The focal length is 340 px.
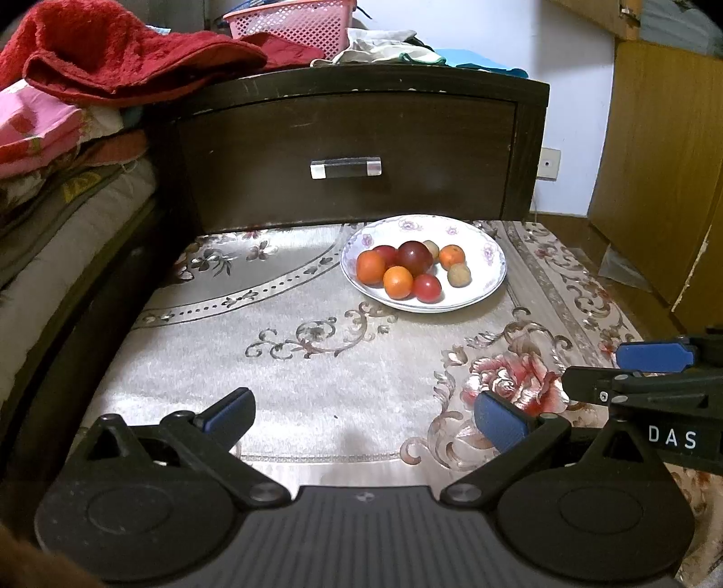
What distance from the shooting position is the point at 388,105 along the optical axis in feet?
1.17

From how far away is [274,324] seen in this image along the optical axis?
33.4 centimetres

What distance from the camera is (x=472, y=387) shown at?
26.7 cm

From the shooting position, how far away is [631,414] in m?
0.09

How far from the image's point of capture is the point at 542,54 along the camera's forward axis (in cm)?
56.2

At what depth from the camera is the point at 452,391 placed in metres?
0.27

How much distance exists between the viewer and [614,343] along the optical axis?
0.28 m

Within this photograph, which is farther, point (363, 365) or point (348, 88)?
point (348, 88)

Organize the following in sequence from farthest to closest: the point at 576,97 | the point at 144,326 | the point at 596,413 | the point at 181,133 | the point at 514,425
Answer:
1. the point at 576,97
2. the point at 181,133
3. the point at 144,326
4. the point at 596,413
5. the point at 514,425

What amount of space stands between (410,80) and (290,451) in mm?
408

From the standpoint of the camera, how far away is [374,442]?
0.24 meters

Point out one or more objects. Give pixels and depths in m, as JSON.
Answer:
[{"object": "white flowered plate", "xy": [490, 253], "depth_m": 0.365}, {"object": "floral cloth", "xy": [293, 362], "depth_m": 0.298}, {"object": "dark drawer cabinet", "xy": [352, 153], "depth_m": 0.398}, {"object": "dark red fruit", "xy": [414, 258], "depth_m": 0.340}]

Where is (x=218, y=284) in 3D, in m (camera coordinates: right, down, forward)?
(-0.179, -0.035, 0.388)

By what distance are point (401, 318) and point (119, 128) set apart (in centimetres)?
41.6

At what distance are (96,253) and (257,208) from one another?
9.15 inches

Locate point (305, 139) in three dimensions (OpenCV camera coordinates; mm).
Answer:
(-74, -221, 383)

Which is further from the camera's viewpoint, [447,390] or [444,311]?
[444,311]

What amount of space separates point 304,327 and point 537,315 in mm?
242
